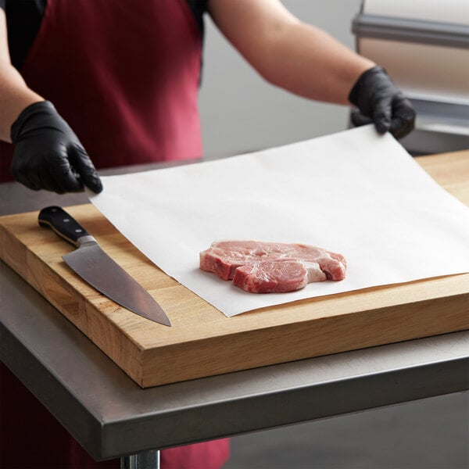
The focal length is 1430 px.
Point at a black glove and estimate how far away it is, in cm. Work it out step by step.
Position in the image: (50, 152)
Endpoints: (19, 114), (95, 192)
Span in pixels = √((95 − 19)² + (192 − 114)²) = 109 px
Actual span ≈ 15.2 cm
Depth = focal length × actual span / span in pixels = 1430 × 15.2 / 109 = 199.4 cm
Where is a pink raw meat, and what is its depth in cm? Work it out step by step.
Position in the image: (270, 264)
Endpoints: (200, 261), (344, 269)
Span in pixels = √((344 − 200)² + (269 − 261)²) = 144 px
Actual span ≈ 18.0 cm
Depth = focal length × actual span / span in pixels = 1430 × 18.0 / 144 = 178.8 cm
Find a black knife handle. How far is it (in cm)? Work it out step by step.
Position in the image: (62, 224)
Endpoints: (41, 210), (82, 237)
Span in pixels = √((82 − 41)² + (237 − 210)²) = 49 px
Actual span ≈ 6.6 cm
Depth = focal length × actual span / span in pixels = 1430 × 6.6 / 49 = 192.6 cm
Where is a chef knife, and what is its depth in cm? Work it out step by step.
Position in the image: (101, 267)
Endpoints: (41, 211), (170, 325)
Span in pixels = √((170 − 41)² + (325 − 211)²) = 172 px
Actual span ≈ 21.6 cm
Depth = focal length × actual span / span in pixels = 1430 × 21.6 / 172 = 179.6 cm
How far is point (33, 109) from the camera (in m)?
2.064
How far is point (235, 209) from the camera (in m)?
1.987
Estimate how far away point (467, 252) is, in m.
1.883
